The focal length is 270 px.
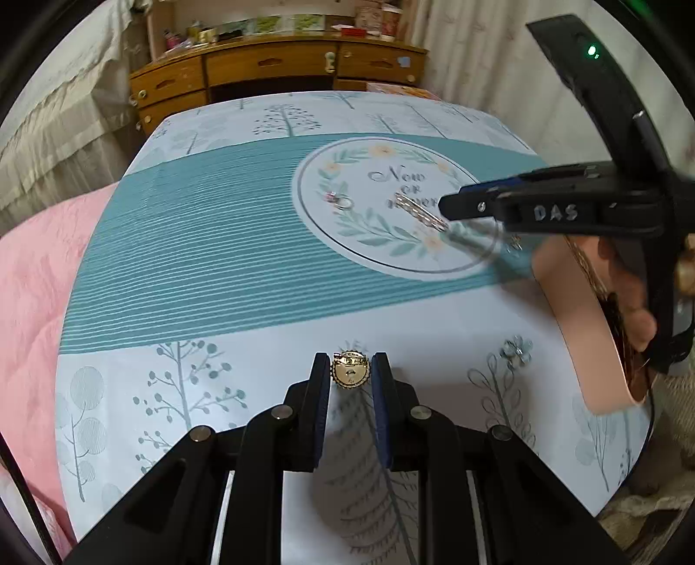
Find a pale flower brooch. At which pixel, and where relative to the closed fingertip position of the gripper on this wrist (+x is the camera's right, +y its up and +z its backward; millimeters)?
[516,348], offset (122, -3, -29)

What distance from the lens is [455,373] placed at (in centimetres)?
14.8

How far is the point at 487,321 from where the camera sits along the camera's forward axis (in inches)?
6.63

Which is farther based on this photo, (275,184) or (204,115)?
(204,115)

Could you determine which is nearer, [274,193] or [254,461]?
[254,461]

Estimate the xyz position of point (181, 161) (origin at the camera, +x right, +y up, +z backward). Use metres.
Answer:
(-0.191, 0.156, -0.238)

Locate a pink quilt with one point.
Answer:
[31,270]

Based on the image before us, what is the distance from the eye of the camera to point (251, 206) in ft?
0.664

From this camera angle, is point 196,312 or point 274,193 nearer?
point 196,312

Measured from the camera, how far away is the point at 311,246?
0.613 ft

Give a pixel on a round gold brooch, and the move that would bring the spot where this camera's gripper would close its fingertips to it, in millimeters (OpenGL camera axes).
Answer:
(350, 375), offset (2, -4, 5)

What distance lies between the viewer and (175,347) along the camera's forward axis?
0.140 m

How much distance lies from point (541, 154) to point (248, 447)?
2.167 feet

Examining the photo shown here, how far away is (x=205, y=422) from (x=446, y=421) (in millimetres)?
124

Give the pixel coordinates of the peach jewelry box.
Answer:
(578,322)

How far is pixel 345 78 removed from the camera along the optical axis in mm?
772

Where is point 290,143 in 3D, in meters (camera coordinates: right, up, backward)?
(-0.062, 0.169, -0.259)

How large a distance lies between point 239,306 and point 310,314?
4.6 cm

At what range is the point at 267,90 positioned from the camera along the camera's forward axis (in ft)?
2.537

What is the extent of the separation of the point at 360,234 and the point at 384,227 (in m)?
0.022

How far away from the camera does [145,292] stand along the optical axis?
6.12 inches
